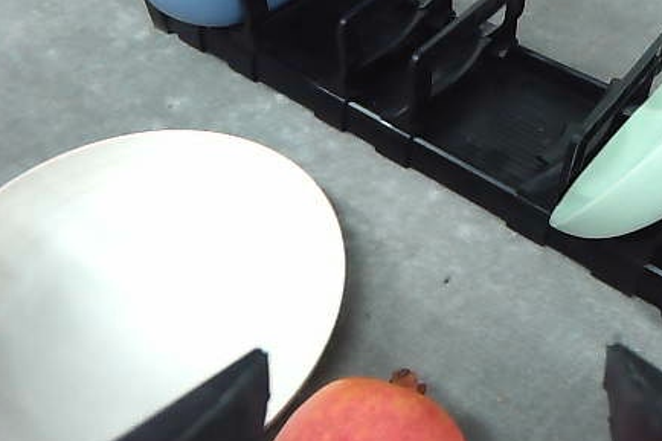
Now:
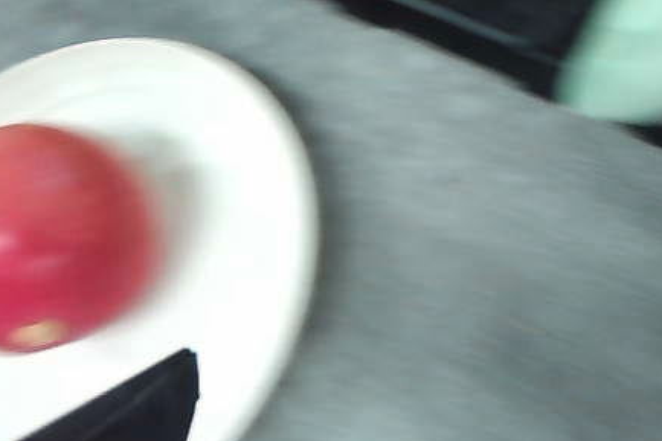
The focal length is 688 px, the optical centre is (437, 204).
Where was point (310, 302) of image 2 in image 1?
[325, 356]
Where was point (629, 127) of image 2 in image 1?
[583, 265]
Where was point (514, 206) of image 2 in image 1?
[496, 308]
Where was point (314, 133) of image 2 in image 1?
[349, 231]
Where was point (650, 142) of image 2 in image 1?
[600, 279]
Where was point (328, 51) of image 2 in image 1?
[366, 176]
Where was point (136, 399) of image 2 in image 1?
on the gripper
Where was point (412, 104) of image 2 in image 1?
[426, 224]
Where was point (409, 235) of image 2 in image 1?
[412, 317]
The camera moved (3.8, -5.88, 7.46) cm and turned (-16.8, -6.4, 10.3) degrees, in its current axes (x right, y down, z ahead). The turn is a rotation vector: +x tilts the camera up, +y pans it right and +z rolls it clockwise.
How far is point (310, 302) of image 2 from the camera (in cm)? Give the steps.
Match in image 1: (325, 356)
Lens distortion: small
With the camera's turn undone = (325, 356) rotated by (16.8, 6.4, -10.3) degrees = (415, 162)
Parallax in y = 162 - 302 = -140 px
Pixels from centre = 162 - 204 = -42 px
Depth = (focal length * move down - pixels from centre * move ahead) / parallax = (688 * (-5.88) - (-42) * 7.46) / (-140) = (-4045.44 - (-313.32)) / (-140) = -3732.12 / (-140) = 26.7 cm
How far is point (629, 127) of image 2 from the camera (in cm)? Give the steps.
Match in image 1: (583, 265)
Lens distortion: small
With the camera's turn undone = (583, 265) rotated by (16.8, 6.4, -10.3) degrees = (661, 24)
Parallax in y = 24 - 127 = -103 px
Pixels from centre = 24 - 204 = -180 px
Depth = (focal length * move down - pixels from centre * move ahead) / parallax = (688 * (-5.88) - (-180) * 7.46) / (-103) = (-4045.44 - (-1342.8)) / (-103) = -2702.64 / (-103) = 26.2 cm
